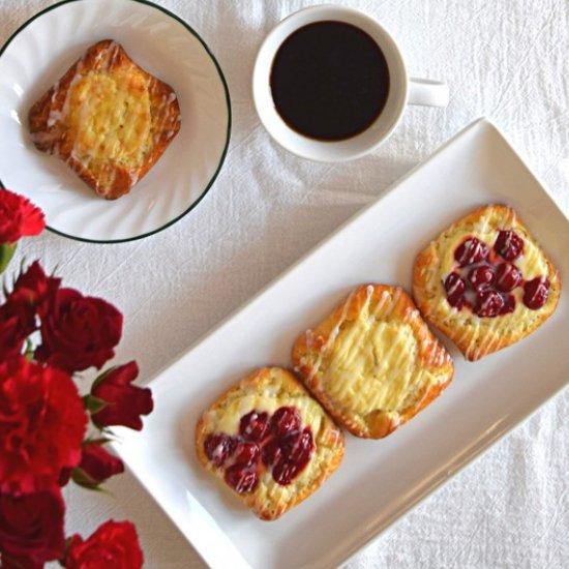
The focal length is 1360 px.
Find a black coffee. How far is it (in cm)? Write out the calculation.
Location: (329, 81)
Edge pixels: (327, 140), (331, 21)
Size in the image = sqrt((331 - 327)^2 + (140 - 21)^2) = 119 px
True size: about 7.4 cm
Distance = focal length * true size / size in the image = 1360 * 7.4 / 119 = 84.6 cm
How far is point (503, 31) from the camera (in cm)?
88.5
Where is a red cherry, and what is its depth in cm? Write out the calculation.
Location: (298, 447)
Edge pixels: (293, 461), (306, 427)
Size in the image = sqrt((306 - 293)^2 + (461 - 427)^2) = 36 px
True size: about 2.3 cm
Distance = focal length * true size / size in the image = 1360 * 2.3 / 36 = 86.9 cm
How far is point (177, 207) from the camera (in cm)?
84.2
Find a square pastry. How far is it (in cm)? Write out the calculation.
Location: (373, 361)
Edge pixels: (297, 340), (450, 380)
Size in the image = sqrt((450 - 297)^2 + (380 - 340)^2) = 158 px
True size: about 9.9 cm
Distance = focal length * true size / size in the image = 1360 * 9.9 / 158 = 85.2 cm
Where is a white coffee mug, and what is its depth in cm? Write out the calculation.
Location: (391, 106)
Edge pixels: (252, 79), (447, 99)
Size in the image = sqrt((447 - 252)^2 + (99 - 79)^2) = 196 px
True size: about 12.0 cm
Distance = focal length * true size / size in the image = 1360 * 12.0 / 196 = 83.3 cm
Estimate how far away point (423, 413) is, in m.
0.874
